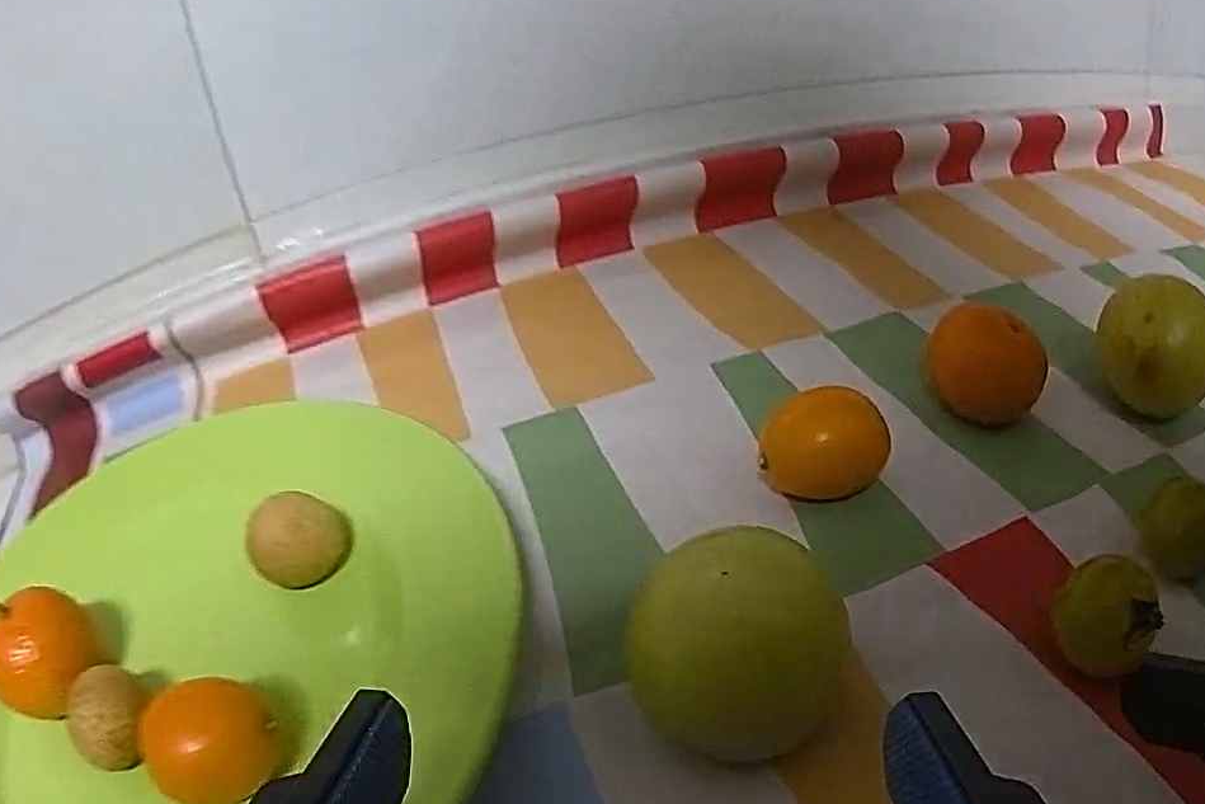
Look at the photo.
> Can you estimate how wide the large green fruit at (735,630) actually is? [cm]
Approx. 4.5 cm
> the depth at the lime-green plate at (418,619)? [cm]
Approx. 19.2 cm
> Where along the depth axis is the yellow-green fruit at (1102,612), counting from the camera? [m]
Approx. 0.156 m
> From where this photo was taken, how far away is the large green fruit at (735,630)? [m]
Approx. 0.147 m
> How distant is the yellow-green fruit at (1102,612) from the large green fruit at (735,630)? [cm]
Approx. 8.8 cm
